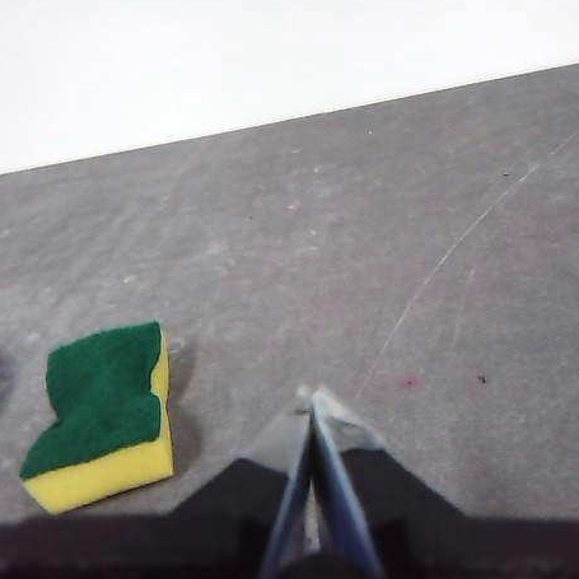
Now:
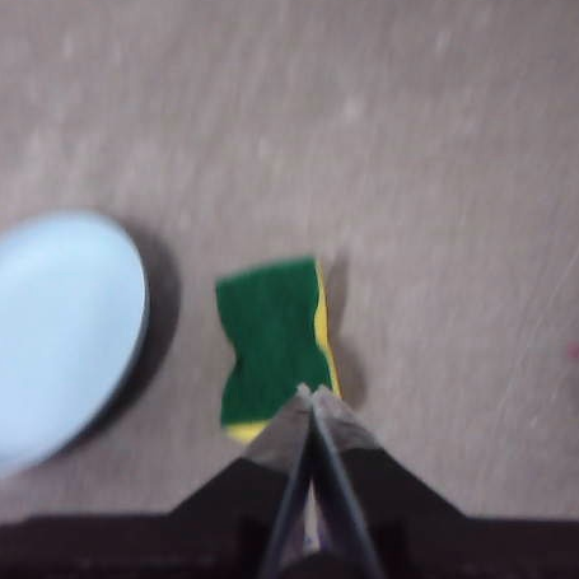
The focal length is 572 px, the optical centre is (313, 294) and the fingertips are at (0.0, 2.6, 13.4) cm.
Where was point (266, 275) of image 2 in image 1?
[107, 334]
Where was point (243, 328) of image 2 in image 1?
[70, 386]
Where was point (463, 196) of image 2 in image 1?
[307, 290]
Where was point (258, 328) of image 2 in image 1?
[87, 380]
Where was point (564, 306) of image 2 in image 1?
[396, 350]
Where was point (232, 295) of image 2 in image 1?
[65, 356]
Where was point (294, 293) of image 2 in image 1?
[134, 348]
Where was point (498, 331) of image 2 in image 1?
[337, 378]
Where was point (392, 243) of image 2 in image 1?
[240, 328]
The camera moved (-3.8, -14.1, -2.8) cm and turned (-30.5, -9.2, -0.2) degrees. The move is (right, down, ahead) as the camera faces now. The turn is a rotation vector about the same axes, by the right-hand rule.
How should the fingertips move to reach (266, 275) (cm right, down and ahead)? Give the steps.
Match in image 1: (107, 334)
Lens distortion: small
Corrected for the turn = (107, 334) rotated by (30.5, 9.2, 0.2) degrees = (191, 13)
Disparity in y = 13 - 275 = -262 px
Pixels from centre = 13 - 294 = -281 px
Depth = (focal length * move down - pixels from centre * move ahead) / disparity = (572 * (-14.1) - (-281) * (-2.8)) / (-262) = (-8065.2 - 786.8) / (-262) = -8852 / (-262) = 33.8 cm
Right of the camera = (x - centre x) * depth / focal length = (266 - 313) * 33.8 / 572 = -2.8 cm
Down from the camera = (y - centre y) * depth / focal length = (275 - 294) * 33.8 / 572 = -1.1 cm
Offset = (right, down, depth) - fingertips = (-2.8, -1.1, 33.8) - (0.0, 2.6, 13.4) = (-2.8, -3.7, 20.4) cm
Would the fingertips close on that exact spot? no
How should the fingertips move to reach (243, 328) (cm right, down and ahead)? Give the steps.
Match in image 1: (70, 386)
Lens distortion: small
Corrected for the turn = (70, 386) rotated by (30.5, 9.2, 0.2) degrees = (164, 72)
Disparity in y = 72 - 328 = -256 px
Pixels from centre = 72 - 294 = -222 px
Depth = (focal length * move down - pixels from centre * move ahead) / disparity = (572 * (-14.1) - (-222) * (-2.8)) / (-256) = (-8065.2 - 621.6) / (-256) = -8686.8 / (-256) = 33.9 cm
Right of the camera = (x - centre x) * depth / focal length = (243 - 313) * 33.9 / 572 = -4.1 cm
Down from the camera = (y - centre y) * depth / focal length = (328 - 294) * 33.9 / 572 = 2.0 cm
Offset = (right, down, depth) - fingertips = (-4.1, 2.0, 33.9) - (0.0, 2.6, 13.4) = (-4.1, -0.6, 20.5) cm
Would the fingertips close on that exact spot? no
